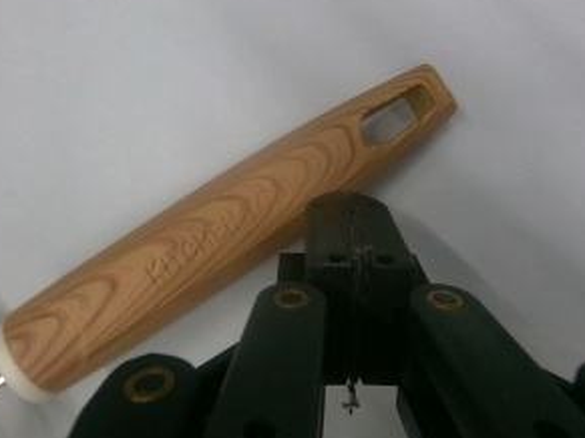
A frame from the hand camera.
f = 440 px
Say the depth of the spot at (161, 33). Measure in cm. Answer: 13.5
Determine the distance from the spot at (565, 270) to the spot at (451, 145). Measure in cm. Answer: 4.4
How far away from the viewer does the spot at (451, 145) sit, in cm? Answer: 12.0
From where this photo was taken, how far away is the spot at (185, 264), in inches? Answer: 4.3
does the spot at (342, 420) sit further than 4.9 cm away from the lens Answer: Yes
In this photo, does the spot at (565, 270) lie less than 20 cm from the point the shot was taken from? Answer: Yes
